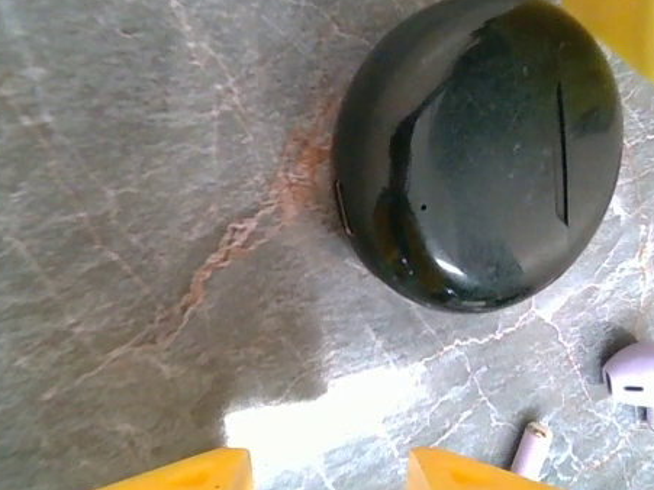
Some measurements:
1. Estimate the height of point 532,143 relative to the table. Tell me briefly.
Relative to the table, the height of point 532,143 is 2 cm.
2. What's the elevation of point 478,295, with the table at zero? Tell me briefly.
Relative to the table, the height of point 478,295 is 2 cm.
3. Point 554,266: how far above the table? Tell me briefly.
Measured up from the table, point 554,266 is at 2 cm.
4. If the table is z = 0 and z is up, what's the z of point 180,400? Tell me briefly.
Relative to the table, the height of point 180,400 is 0 cm.
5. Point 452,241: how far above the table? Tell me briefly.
Relative to the table, the height of point 452,241 is 2 cm.
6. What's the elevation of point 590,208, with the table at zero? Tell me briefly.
Relative to the table, the height of point 590,208 is 2 cm.
